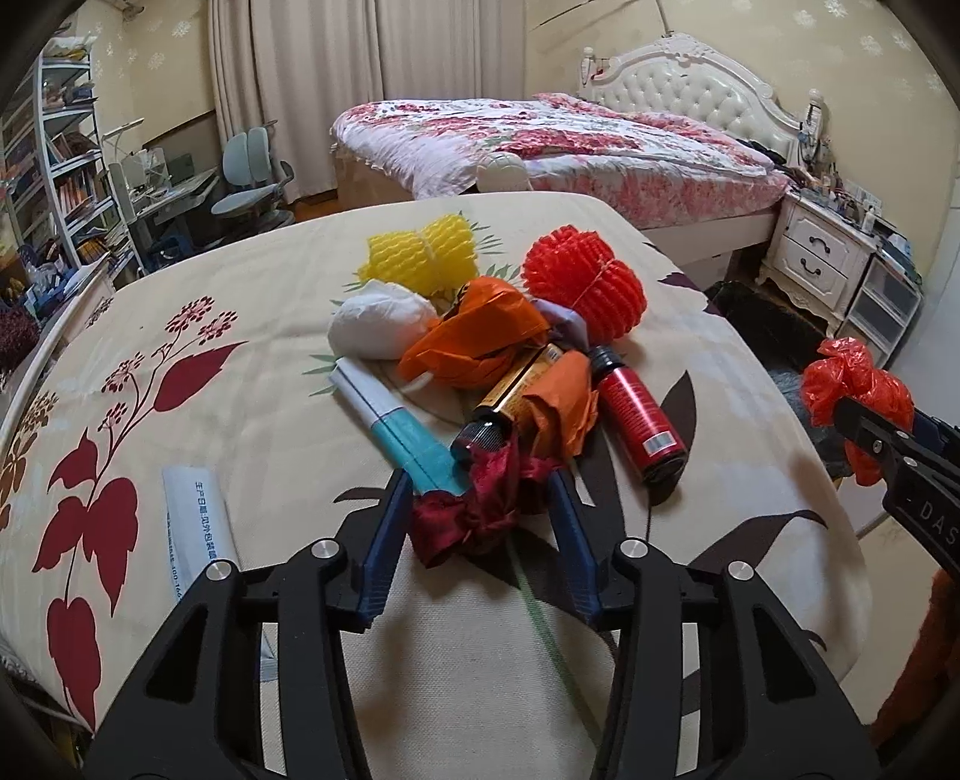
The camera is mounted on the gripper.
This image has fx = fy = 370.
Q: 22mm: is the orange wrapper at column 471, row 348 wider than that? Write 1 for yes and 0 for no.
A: 1
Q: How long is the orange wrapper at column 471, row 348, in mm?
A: 53
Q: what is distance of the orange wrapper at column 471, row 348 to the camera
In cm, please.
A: 16.1
